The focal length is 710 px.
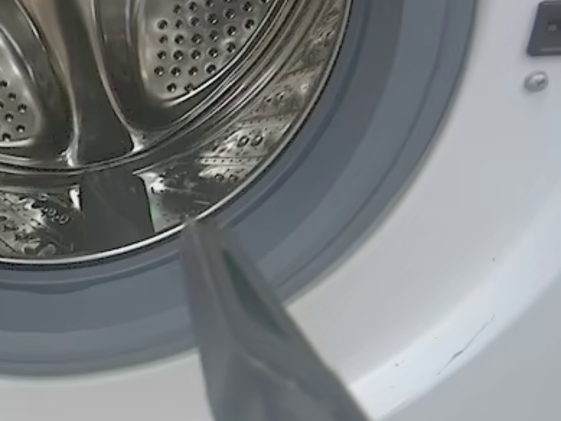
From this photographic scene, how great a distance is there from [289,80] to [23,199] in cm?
27.9

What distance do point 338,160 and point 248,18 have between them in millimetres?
400

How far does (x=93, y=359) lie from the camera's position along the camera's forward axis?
355 millimetres

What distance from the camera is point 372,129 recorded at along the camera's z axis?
0.328m

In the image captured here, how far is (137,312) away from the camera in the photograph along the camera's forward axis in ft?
1.173

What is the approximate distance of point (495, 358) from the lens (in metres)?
0.388

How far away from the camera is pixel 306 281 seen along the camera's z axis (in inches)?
14.11

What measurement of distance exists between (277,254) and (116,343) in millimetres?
92

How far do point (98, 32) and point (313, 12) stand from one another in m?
0.198

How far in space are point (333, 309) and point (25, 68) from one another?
17.00 inches

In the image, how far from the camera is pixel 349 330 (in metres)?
0.386

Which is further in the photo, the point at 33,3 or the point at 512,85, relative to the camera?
the point at 33,3

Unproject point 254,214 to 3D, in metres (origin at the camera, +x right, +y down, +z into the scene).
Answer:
(-0.014, 0.002, 0.387)

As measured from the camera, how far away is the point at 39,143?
2.305 feet

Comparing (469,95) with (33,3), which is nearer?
(469,95)

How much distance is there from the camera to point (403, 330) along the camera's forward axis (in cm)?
39.3

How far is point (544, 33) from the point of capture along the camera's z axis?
0.322m

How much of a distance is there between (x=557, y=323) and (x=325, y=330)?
4.13 inches

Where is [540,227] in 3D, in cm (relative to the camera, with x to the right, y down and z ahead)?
(11.3, 0.7, 37.0)

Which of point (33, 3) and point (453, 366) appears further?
point (33, 3)

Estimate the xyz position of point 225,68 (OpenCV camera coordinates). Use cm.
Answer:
(-5.4, -14.2, 72.2)
